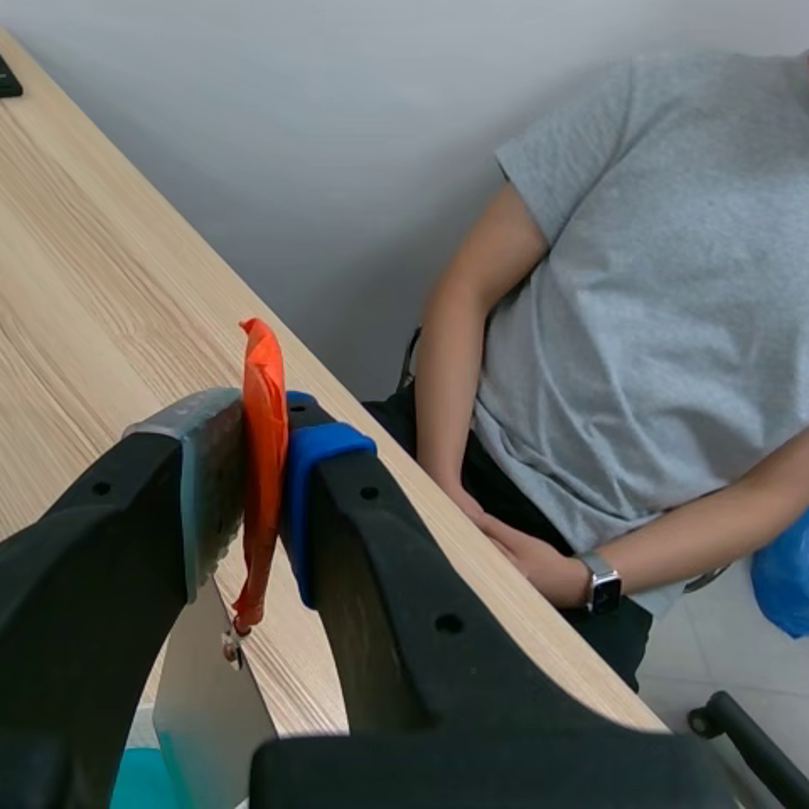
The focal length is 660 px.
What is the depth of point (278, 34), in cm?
78.3
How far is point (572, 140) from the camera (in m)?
0.732
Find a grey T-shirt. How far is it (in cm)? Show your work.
Location: (673, 341)
Edges: (660, 56), (660, 514)
Size in the image = 514 - 56 = 458 px
True size ≈ 49.8 cm
Depth = focal length * true size / size in the image = 660 * 49.8 / 458 = 71.8 cm
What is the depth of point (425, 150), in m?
0.889
